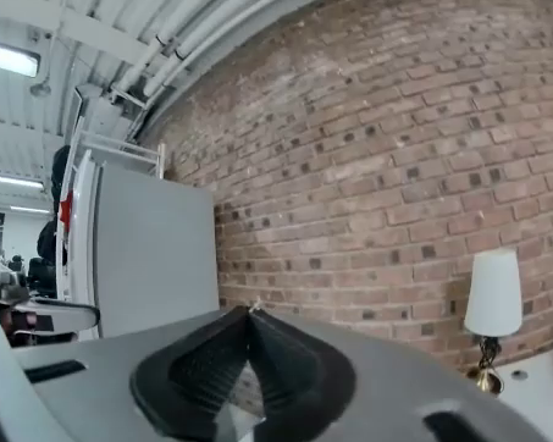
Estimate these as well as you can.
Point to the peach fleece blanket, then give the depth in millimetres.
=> not in the image
closer to camera: pixel [142, 169] or pixel [404, 304]?
=> pixel [404, 304]
Estimate the distance from the camera to the brick wall @ [404, 128]. A rough figure will do.
=> 530 mm
